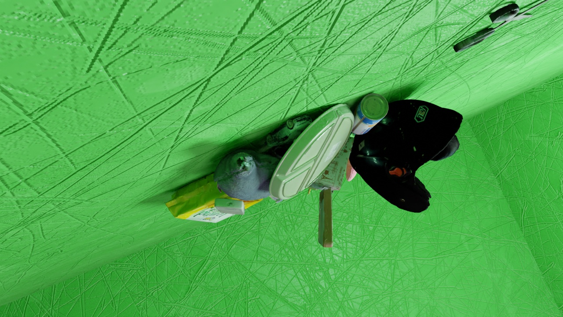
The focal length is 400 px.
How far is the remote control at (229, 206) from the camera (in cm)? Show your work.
Edge pixels: (214, 204), (244, 208)
True size across the line of sight ~ 6.6 cm
Apparent size = sqrt((244 - 214)**2 + (208 - 204)**2) = 30 px
Depth = focal length * true size / apparent size = 400 * 6.6 / 30 = 88.0 cm
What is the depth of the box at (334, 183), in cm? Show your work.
Edge pixels: (351, 135), (327, 247)
True size across the line of sight ~ 27.7 cm
Apparent size = sqrt((351 - 327)**2 + (247 - 135)**2) = 115 px
Depth = focal length * true size / apparent size = 400 * 27.7 / 115 = 96.3 cm
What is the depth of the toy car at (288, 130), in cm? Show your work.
Edge pixels: (268, 145), (308, 115)
True size across the line of sight ~ 9.1 cm
Apparent size = sqrt((308 - 268)**2 + (145 - 115)**2) = 50 px
Depth = focal length * true size / apparent size = 400 * 9.1 / 50 = 72.8 cm
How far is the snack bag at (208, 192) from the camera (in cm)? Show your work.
Edge pixels: (165, 204), (261, 199)
True size across the line of sight ~ 23.6 cm
Apparent size = sqrt((261 - 165)**2 + (204 - 199)**2) = 96 px
Depth = focal length * true size / apparent size = 400 * 23.6 / 96 = 98.3 cm
